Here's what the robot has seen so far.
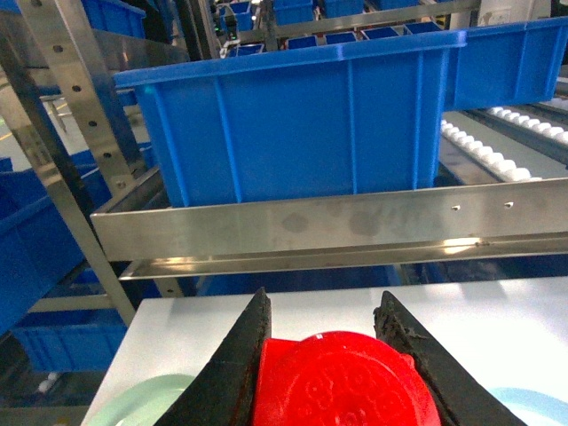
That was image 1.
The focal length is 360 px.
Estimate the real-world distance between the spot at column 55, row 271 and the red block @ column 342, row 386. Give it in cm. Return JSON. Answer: {"result_cm": 80.2}
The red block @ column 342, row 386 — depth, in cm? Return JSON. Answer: {"result_cm": 6.3}
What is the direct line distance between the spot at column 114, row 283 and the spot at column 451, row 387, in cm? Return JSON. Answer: {"result_cm": 58.4}
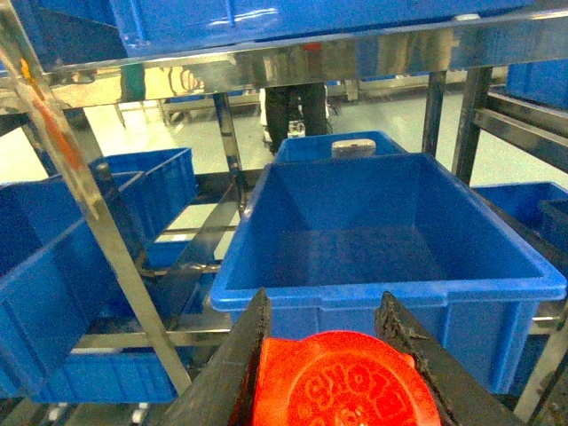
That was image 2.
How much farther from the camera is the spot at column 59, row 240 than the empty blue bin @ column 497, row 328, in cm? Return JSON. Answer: {"result_cm": 17.8}
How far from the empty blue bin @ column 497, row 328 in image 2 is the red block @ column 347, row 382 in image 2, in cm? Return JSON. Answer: {"result_cm": 36.8}
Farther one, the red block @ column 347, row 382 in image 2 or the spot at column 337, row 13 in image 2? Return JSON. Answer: {"result": "spot at column 337, row 13 in image 2"}
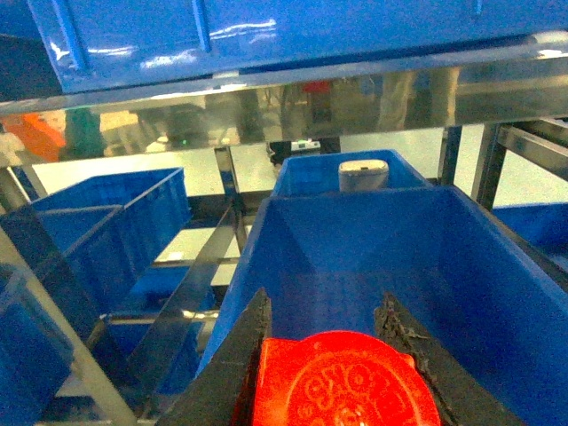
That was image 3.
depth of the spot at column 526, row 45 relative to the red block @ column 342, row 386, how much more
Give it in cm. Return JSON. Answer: {"result_cm": 15.7}
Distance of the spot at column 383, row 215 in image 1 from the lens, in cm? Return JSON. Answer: {"result_cm": 40.5}
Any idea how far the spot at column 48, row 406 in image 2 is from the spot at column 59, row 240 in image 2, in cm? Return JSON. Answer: {"result_cm": 97.6}
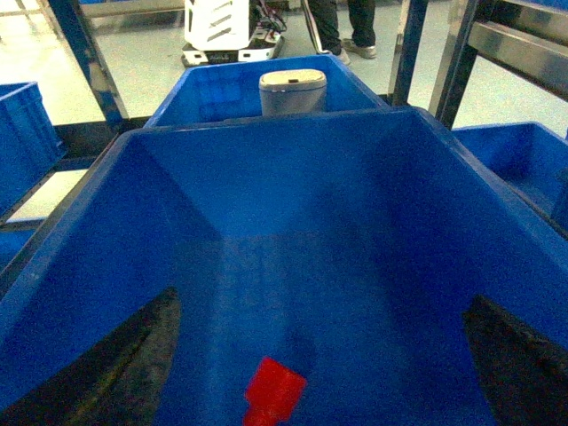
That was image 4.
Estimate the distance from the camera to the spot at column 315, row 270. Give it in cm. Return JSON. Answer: {"result_cm": 44.8}
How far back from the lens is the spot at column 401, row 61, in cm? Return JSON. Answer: {"result_cm": 76.1}
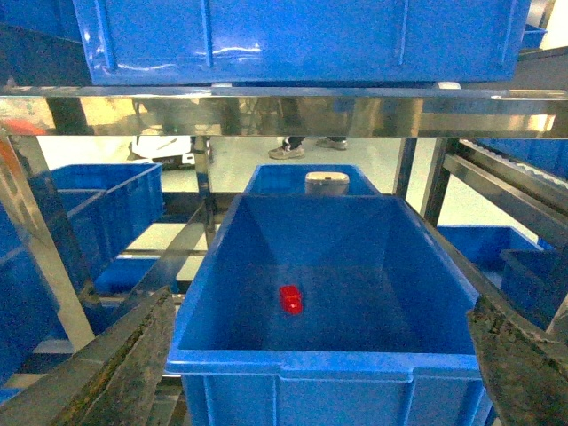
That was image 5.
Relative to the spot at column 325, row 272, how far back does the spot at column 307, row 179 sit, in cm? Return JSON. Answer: {"result_cm": 25.1}
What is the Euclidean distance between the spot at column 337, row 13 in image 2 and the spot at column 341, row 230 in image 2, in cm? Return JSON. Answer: {"result_cm": 53.1}
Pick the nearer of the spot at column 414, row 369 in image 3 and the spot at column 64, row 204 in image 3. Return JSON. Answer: {"result": "spot at column 414, row 369 in image 3"}
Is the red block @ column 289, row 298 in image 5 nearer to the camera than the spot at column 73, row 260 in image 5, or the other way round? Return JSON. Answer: {"result": "spot at column 73, row 260 in image 5"}
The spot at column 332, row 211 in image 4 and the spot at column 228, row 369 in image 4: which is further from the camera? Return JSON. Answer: {"result": "spot at column 332, row 211 in image 4"}
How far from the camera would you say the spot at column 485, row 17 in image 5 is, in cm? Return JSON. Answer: {"result_cm": 32.2}
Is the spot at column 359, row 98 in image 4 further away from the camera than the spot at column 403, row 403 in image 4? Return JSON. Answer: {"result": true}
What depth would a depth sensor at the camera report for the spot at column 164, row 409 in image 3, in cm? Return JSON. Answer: {"result_cm": 48.5}
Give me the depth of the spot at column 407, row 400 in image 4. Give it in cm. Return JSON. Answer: {"result_cm": 31.9}
